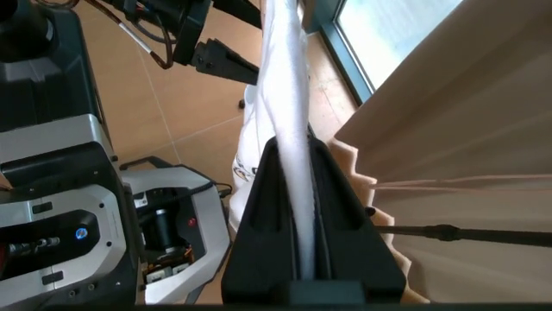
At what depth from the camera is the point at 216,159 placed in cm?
135.5

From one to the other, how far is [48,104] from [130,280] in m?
0.312

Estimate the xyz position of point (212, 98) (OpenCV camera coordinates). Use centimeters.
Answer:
(-31.1, -28.3, 141.8)

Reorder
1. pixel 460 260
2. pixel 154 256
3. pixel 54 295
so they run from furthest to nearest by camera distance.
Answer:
pixel 154 256 → pixel 460 260 → pixel 54 295

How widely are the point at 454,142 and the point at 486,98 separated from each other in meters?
0.183

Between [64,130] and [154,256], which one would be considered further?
[154,256]

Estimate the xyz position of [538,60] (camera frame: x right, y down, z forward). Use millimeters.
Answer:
(471, -166, 485)

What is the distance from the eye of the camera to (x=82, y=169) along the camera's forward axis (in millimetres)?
451

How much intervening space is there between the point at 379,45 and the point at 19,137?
4.432 ft

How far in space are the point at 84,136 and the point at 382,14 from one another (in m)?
1.246

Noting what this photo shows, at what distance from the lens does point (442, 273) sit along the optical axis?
0.971 m

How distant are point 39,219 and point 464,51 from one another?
2.821 feet

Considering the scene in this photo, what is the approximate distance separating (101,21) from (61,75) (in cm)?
129.7

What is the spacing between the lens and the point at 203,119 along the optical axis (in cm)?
139.0

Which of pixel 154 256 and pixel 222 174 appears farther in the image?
pixel 222 174

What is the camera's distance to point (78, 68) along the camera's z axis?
467 millimetres

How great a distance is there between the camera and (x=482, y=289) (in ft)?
2.653

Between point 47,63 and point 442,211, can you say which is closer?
point 47,63

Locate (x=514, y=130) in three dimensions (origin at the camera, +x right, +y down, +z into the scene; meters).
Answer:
(0.516, -0.050, 0.584)

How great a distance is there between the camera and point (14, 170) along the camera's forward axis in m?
0.426

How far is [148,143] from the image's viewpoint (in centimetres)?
134.1

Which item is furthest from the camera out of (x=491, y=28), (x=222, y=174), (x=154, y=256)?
(x=222, y=174)

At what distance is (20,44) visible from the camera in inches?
16.53
